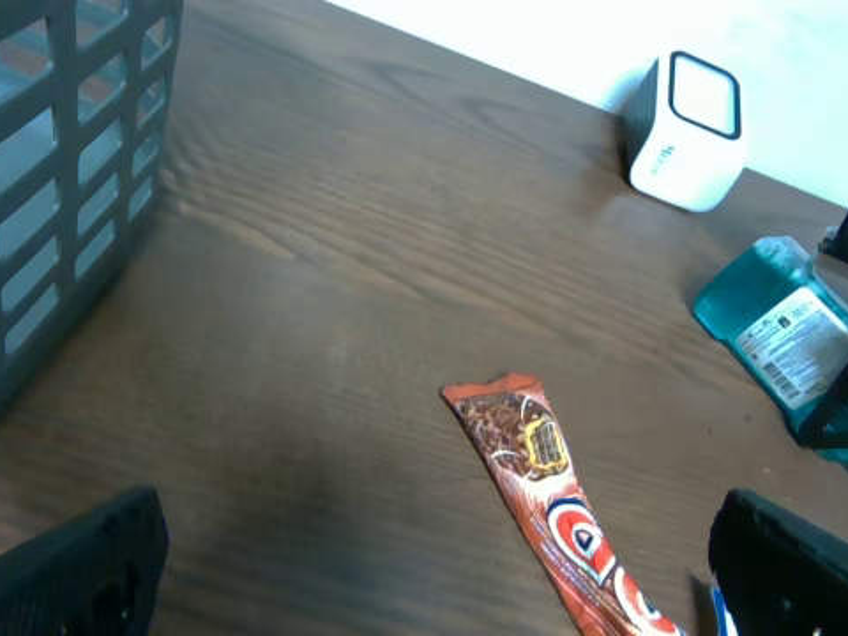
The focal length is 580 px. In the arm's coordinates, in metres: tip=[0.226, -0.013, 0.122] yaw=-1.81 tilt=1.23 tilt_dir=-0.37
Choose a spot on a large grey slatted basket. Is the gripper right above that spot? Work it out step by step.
Large grey slatted basket: at (20, 85)
Spot straight below the gripper: below the picture
Gap right in the picture ≈ -0.099 m
Gap up in the picture ≈ 0.086 m
Picture right, in the arm's axes = (cos(yaw), sin(yaw)) = (cos(-1.81), sin(-1.81)) = (-0.237, -0.972)
Picture up, in the arm's axes = (-sin(yaw), cos(yaw)) = (0.972, -0.237)
Move = gap right × picture right + gap up × picture up = -0.099 × (-0.237, -0.972) + 0.086 × (0.972, -0.237) = (0.107, 0.076) m
Goal = tip + move = (0.226, -0.013) + (0.107, 0.076) = (0.333, 0.063) m
Distance to move = √(0.107² + 0.076²) = 0.131 m
Lined up (within 0.02 m)? 0.131 ≥ 0.02, so no
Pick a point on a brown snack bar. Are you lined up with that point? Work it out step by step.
Brown snack bar: at (504, 408)
Spot straight below the gripper: below the picture
Gap right in the picture ≈ 0.077 m
Gap up in the picture ≈ 0.114 m
Picture right, in the arm's axes = (cos(yaw), sin(yaw)) = (cos(-1.81), sin(-1.81)) = (-0.237, -0.972)
Picture up, in the arm's axes = (-sin(yaw), cos(yaw)) = (0.972, -0.237)
Move = gap right × picture right + gap up × picture up = 0.077 × (-0.237, -0.972) + 0.114 × (0.972, -0.237) = (0.093, -0.102) m
Goal = tip + move = (0.226, -0.013) + (0.093, -0.102) = (0.319, -0.115) m
Distance to move = √(0.093² + (-0.102)²) = 0.138 m
Lined up (within 0.02 m)? 0.138 ≥ 0.02, so no
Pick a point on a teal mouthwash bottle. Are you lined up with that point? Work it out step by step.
Teal mouthwash bottle: at (771, 310)
Spot straight below the gripper: below the picture
Gap right in the picture ≈ 0.261 m
Gap up in the picture ≈ 0.215 m
Picture right, in the arm's axes = (cos(yaw), sin(yaw)) = (cos(-1.81), sin(-1.81)) = (-0.237, -0.972)
Picture up, in the arm's axes = (-sin(yaw), cos(yaw)) = (0.972, -0.237)
Move = gap right × picture right + gap up × picture up = 0.261 × (-0.237, -0.972) + 0.215 × (0.972, -0.237) = (0.147, -0.305) m
Goal = tip + move = (0.226, -0.013) + (0.147, -0.305) = (0.373, -0.318) m
Distance to move = √(0.147² + (-0.305)²) = 0.339 m
Lined up (within 0.02 m)? 0.339 ≥ 0.02, so no
